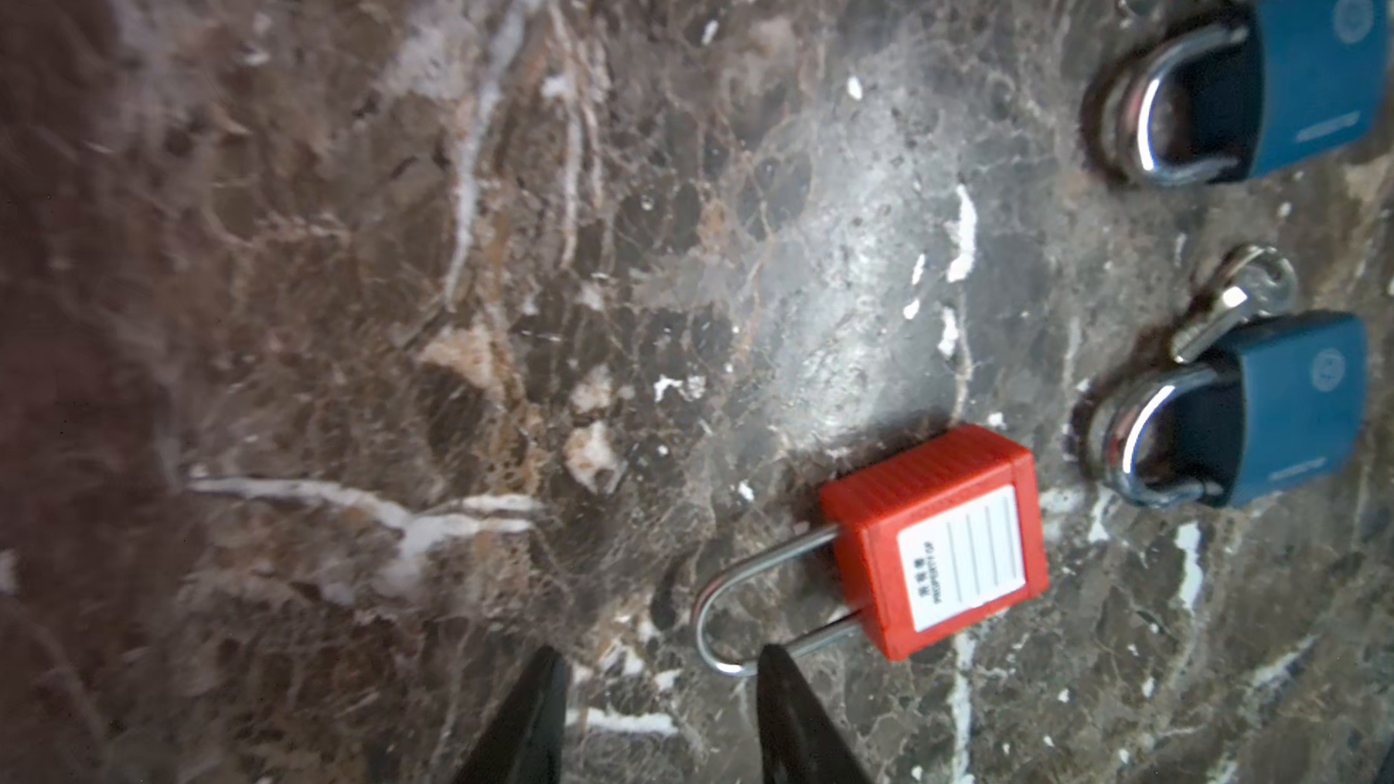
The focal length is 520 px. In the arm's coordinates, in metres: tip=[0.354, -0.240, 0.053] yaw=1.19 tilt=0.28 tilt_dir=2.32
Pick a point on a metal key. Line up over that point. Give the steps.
Metal key: at (1257, 277)
Going straight down, the gripper lands at: (633, 560)
Gap right in the image ≈ 0.169 m
Gap up in the image ≈ 0.064 m
Image right, in the arm's axes = (cos(yaw), sin(yaw)) = (cos(1.19), sin(1.19)) = (0.372, 0.928)
Image up, in the arm's axes = (-sin(yaw), cos(yaw)) = (-0.928, 0.372)
Move = gap right · image right + gap up · image up = 0.169 · (0.372, 0.928) + 0.064 · (-0.928, 0.372) = (0.003, 0.181) m
New position = tip + move = (0.354, -0.240) + (0.003, 0.181) = (0.357, -0.059) m
Length of the move = √(0.003² + 0.181²) = 0.181 m
Already lined up (within 0.02 m)? 0.181 ≥ 0.02, so no
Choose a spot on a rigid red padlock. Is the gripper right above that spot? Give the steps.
Rigid red padlock: at (932, 532)
Going straight down, the gripper lands at: (633, 560)
Gap right in the image ≈ 0.068 m
Gap up in the image ≈ 0.011 m
Image right, in the arm's axes = (cos(yaw), sin(yaw)) = (cos(1.19), sin(1.19)) = (0.372, 0.928)
Image up, in the arm's axes = (-sin(yaw), cos(yaw)) = (-0.928, 0.372)
Move = gap right · image right + gap up · image up = 0.068 · (0.372, 0.928) + 0.011 · (-0.928, 0.372) = (0.015, 0.067) m
New position = tip + move = (0.354, -0.240) + (0.015, 0.067) = (0.369, -0.173) m
Length of the move = √(0.015² + 0.067²) = 0.069 m
Lined up (within 0.02 m)? 0.069 ≥ 0.02, so no
